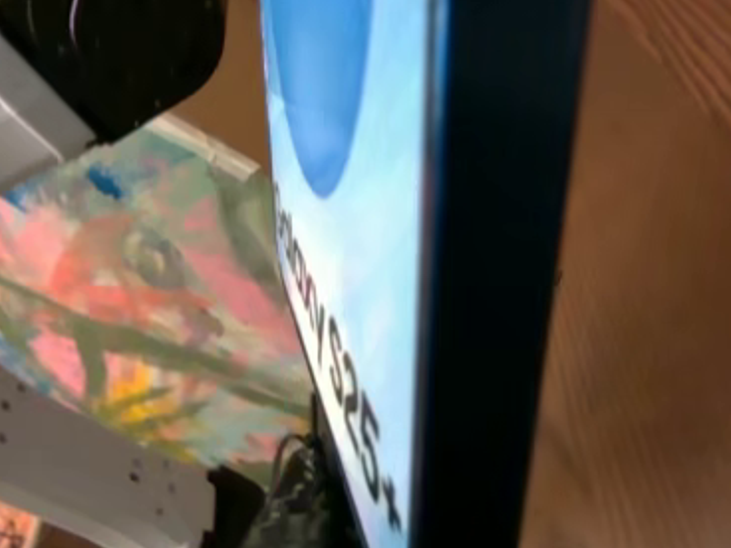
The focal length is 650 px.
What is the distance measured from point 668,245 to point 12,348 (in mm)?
1142

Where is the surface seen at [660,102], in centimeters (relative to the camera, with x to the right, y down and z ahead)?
(22.1, -13.0, 49.0)

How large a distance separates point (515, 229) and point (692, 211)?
43.6 centimetres

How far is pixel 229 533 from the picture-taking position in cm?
43.4

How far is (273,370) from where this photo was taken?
1241mm

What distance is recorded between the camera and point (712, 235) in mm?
408

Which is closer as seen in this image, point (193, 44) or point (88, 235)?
point (193, 44)

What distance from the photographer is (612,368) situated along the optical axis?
0.42 meters

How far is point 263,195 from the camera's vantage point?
38.16 inches

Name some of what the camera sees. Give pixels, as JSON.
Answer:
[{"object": "phone", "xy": [364, 203]}]

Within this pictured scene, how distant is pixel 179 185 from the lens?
0.95 metres

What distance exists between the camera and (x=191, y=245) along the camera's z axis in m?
1.02

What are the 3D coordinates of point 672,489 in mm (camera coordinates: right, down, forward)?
(167, 118, 361)

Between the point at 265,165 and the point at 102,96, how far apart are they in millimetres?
726

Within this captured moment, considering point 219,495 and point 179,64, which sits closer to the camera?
point 179,64

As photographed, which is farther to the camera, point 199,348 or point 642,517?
point 199,348

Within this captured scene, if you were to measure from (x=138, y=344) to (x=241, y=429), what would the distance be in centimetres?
31.8

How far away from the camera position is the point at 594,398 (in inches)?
16.78
